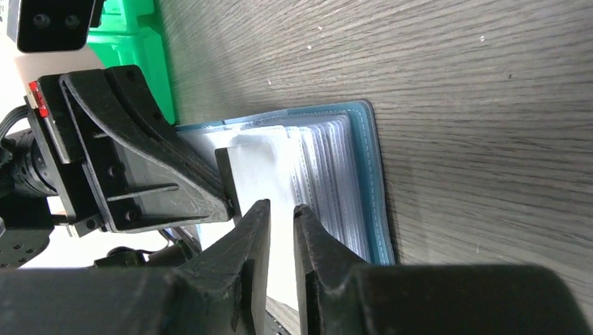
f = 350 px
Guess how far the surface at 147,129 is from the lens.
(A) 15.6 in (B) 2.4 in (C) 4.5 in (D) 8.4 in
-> (D) 8.4 in
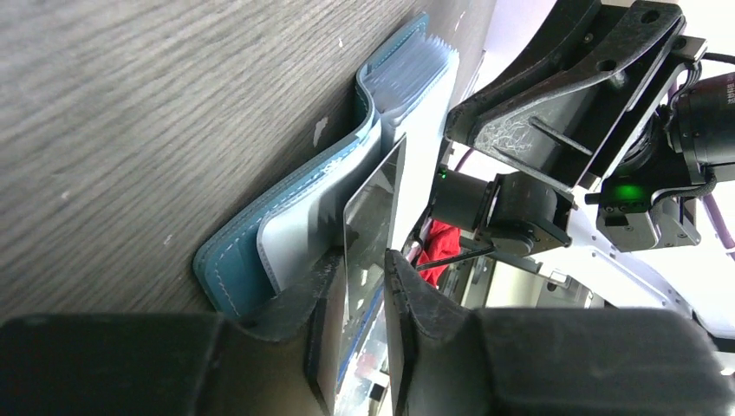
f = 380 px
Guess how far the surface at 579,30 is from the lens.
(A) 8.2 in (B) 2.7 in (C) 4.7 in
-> (A) 8.2 in
